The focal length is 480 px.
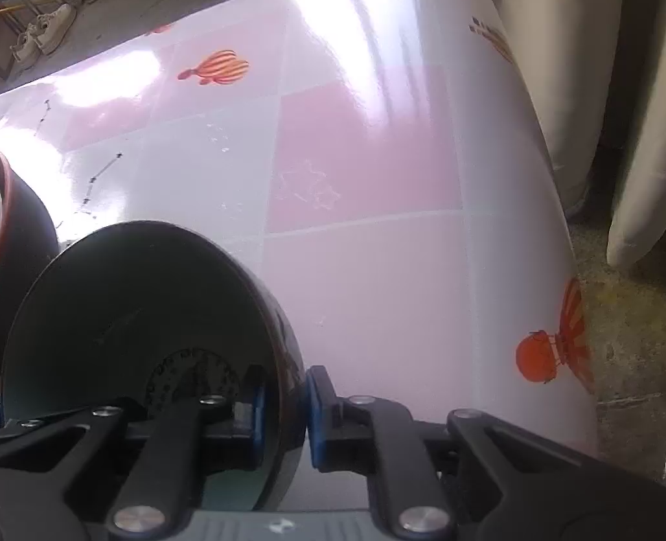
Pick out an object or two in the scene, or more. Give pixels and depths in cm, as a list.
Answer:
- table [372, 180]: 24.7 cm
- bowl [132, 310]: 16.9 cm

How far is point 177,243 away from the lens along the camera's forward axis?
0.497ft

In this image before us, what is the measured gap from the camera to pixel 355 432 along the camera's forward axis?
0.315ft

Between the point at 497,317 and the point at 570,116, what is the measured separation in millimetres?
409

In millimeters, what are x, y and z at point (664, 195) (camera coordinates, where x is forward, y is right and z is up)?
(461, 382, 84)

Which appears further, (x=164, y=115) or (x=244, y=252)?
(x=164, y=115)

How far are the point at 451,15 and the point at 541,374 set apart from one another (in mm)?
228

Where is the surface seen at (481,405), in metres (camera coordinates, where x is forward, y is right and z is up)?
(0.189, 0.062, -0.055)

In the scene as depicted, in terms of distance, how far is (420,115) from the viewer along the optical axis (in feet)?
0.834

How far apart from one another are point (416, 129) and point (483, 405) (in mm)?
145

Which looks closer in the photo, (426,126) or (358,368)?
(358,368)

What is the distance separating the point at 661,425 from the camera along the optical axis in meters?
0.525

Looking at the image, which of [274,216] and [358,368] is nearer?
[358,368]

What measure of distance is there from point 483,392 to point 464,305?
3.9 centimetres

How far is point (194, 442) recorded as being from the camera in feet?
0.256

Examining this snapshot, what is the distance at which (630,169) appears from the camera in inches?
19.56

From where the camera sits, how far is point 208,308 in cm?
16.5

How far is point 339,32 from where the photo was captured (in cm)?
29.9
